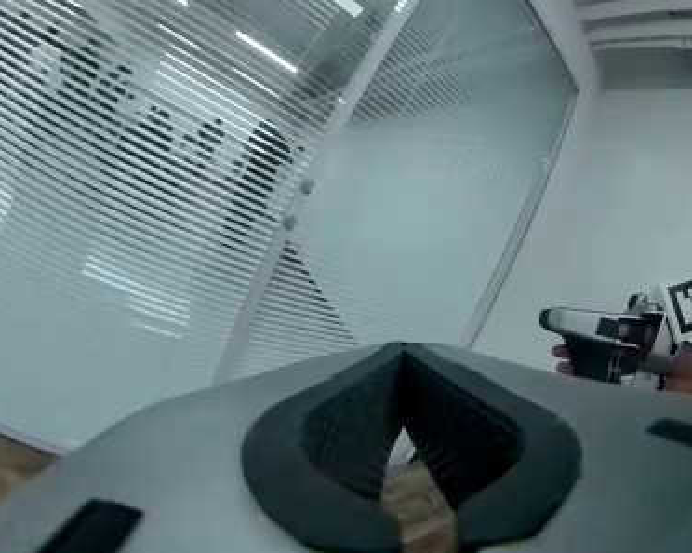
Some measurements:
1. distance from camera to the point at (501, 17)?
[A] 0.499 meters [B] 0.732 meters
B
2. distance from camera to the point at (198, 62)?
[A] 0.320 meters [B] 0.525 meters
B
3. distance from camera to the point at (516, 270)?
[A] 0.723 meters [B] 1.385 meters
B
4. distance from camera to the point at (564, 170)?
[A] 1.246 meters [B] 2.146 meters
A
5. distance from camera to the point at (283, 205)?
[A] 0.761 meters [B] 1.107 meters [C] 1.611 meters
A
